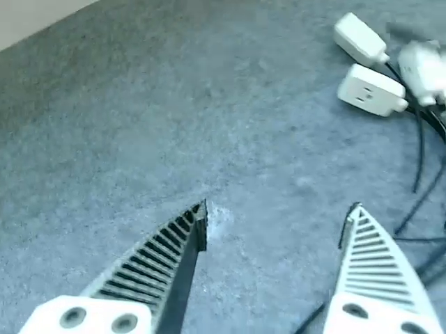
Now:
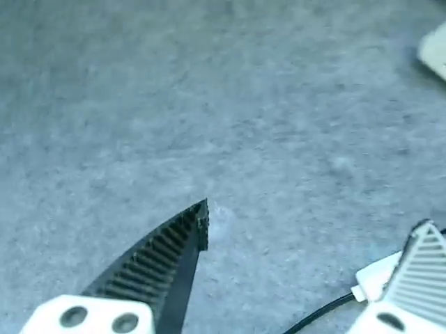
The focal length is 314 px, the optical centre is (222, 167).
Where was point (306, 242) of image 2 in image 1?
[291, 254]
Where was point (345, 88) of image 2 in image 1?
[296, 130]
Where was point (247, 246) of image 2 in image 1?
[244, 265]
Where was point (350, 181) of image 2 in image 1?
[315, 198]
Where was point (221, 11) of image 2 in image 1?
[203, 95]
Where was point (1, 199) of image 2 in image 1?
[53, 253]
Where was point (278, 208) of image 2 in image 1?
[263, 228]
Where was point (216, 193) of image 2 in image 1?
[214, 223]
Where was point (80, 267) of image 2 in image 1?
hidden
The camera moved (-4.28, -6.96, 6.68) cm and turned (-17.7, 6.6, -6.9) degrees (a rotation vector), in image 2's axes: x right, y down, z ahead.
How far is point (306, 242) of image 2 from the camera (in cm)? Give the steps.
Match in image 1: (291, 254)
Lens distortion: small
Without the rotation = (291, 254) rotated by (17.7, -6.6, 6.9) degrees = (247, 159)
Disparity in y = 159 - 242 = -83 px
Pixels from centre = 159 - 167 = -8 px
Depth = (focal length * move down - pixels from centre * move ahead) / disparity = (314 * (-6.96) - (-8) * 6.68) / (-83) = (-2185.44 - (-53.44)) / (-83) = -2132 / (-83) = 25.7 cm
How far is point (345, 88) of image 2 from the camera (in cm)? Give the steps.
Match in image 1: (296, 130)
Lens distortion: small
Without the rotation = (296, 130) rotated by (17.7, -6.6, 6.9) degrees = (273, 35)
Disparity in x = 273 - 345 = -72 px
Pixels from centre = 273 - 222 = 51 px
Depth = (focal length * move right - pixels from centre * move ahead) / disparity = (314 * (-4.28) - 51 * 6.68) / (-72) = (-1343.92 - 340.68) / (-72) = -1684.6 / (-72) = 23.4 cm
